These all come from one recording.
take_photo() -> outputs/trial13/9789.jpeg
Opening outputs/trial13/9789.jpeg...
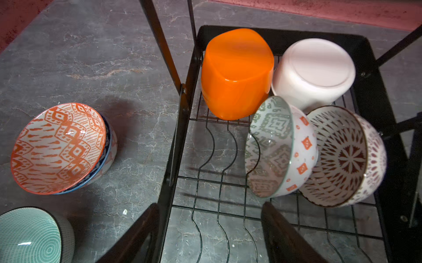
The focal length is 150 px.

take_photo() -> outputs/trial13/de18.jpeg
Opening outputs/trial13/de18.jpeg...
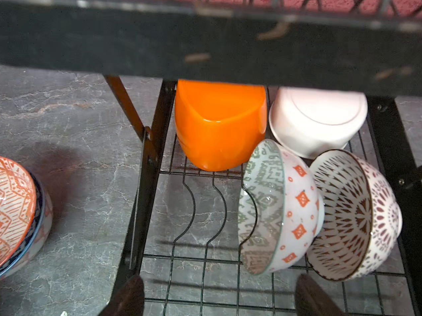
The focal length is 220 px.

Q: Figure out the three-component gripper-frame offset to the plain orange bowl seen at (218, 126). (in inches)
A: 0.2 in right, 0.6 in up, 6.0 in forward
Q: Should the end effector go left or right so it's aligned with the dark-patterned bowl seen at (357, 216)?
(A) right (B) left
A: A
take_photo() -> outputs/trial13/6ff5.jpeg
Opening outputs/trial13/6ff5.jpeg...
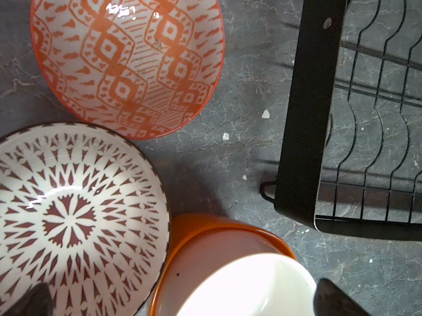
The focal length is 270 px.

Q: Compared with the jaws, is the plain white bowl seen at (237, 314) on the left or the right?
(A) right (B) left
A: A
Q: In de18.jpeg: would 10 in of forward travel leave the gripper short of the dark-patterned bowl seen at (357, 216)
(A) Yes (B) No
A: B
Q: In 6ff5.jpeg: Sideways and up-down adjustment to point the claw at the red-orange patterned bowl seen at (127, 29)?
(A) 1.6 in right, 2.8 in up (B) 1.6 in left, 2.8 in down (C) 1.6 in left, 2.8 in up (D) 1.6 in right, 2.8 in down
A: C
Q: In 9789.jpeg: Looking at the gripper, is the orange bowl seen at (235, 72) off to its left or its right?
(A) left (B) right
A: B
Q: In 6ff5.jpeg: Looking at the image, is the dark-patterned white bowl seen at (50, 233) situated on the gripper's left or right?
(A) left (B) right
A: A
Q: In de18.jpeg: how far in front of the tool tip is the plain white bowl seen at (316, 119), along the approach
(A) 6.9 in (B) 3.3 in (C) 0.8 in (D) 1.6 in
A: A
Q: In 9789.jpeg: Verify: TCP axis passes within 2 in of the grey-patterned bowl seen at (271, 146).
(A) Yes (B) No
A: B
